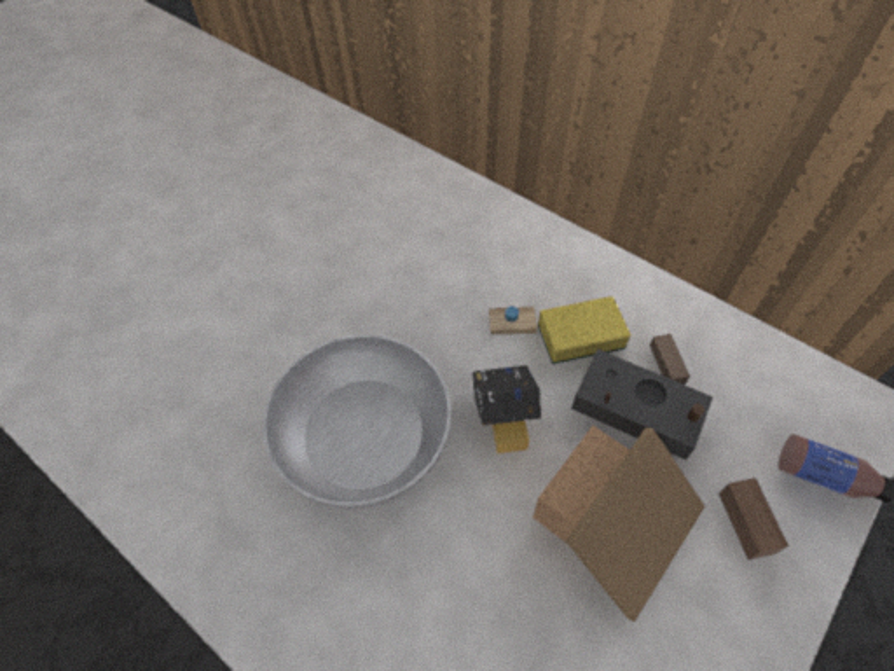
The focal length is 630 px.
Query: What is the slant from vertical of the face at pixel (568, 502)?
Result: 90 degrees
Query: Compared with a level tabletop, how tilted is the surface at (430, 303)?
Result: 0 degrees
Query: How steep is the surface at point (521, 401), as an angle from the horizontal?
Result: 52 degrees
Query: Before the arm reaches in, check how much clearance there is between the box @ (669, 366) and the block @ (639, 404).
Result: 0.9 centimeters
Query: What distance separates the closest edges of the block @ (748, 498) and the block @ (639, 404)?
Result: 5.4 centimeters
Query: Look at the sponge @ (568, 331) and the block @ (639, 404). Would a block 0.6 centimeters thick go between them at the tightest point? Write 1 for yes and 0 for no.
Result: 1
